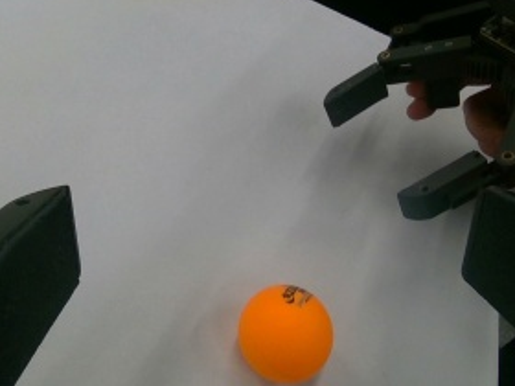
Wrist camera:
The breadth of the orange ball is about 0.037 m.
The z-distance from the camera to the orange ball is 0.154 m.
